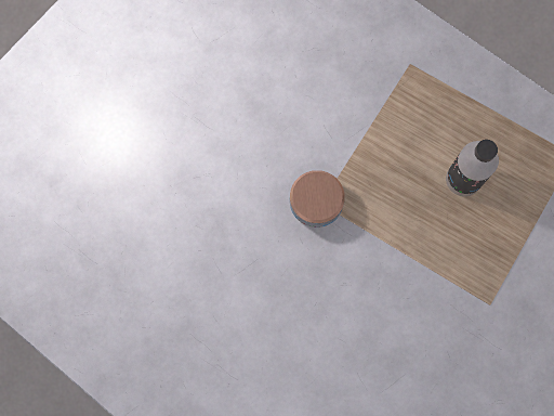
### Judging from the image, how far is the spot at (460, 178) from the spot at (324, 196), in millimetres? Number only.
207

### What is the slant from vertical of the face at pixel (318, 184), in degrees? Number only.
90

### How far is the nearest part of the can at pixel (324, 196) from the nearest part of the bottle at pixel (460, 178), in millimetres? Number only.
167

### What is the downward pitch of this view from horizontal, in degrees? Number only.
75

